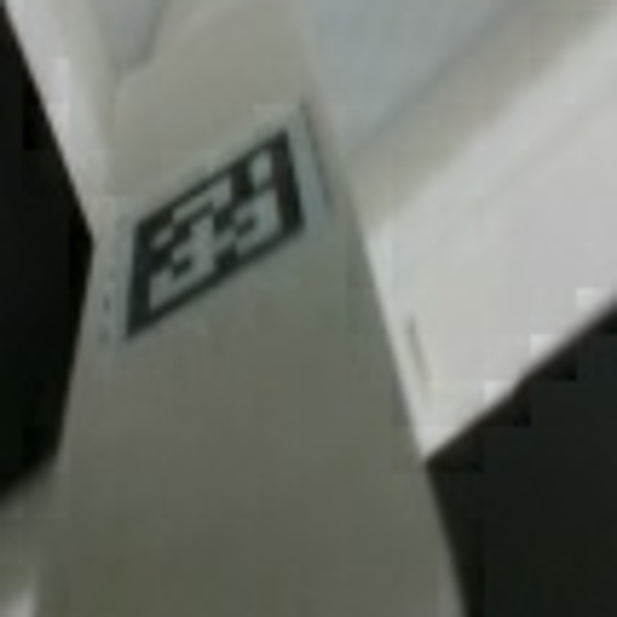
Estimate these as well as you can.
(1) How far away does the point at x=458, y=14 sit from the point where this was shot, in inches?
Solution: 7.2
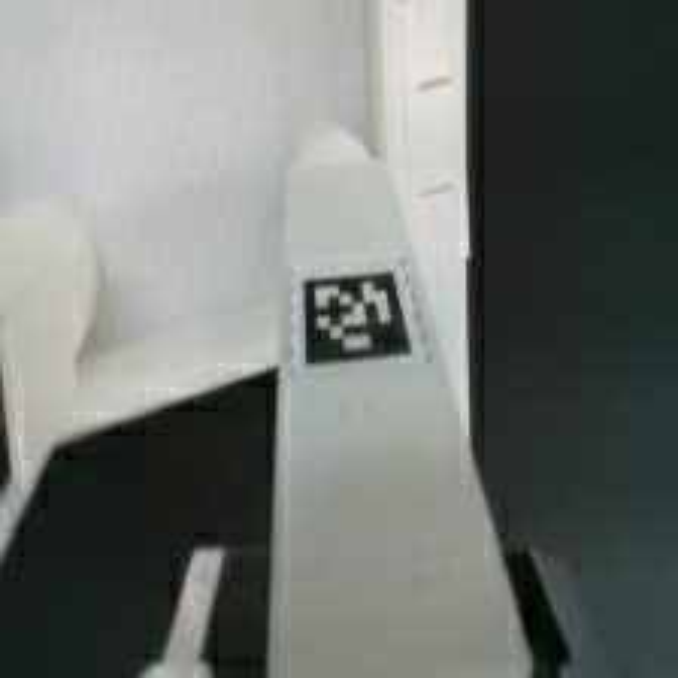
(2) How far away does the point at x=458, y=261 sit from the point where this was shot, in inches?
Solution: 6.8
